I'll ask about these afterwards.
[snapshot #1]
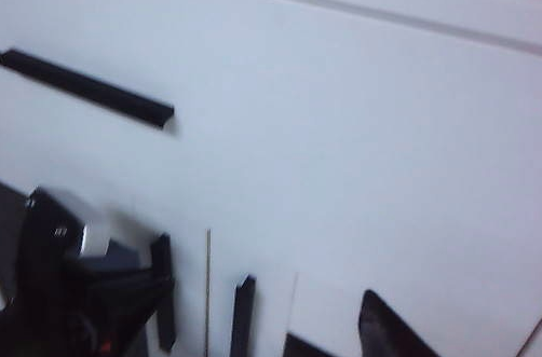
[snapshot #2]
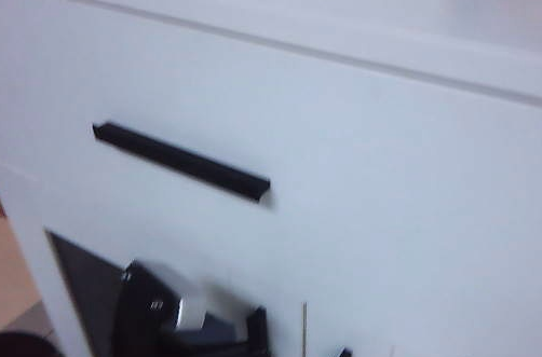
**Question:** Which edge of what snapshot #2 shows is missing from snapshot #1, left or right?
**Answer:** Left.

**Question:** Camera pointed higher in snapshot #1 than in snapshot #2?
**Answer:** No.

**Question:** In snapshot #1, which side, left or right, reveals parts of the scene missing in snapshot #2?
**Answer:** Right.

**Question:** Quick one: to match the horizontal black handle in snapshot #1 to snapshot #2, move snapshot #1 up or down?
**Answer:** Down.

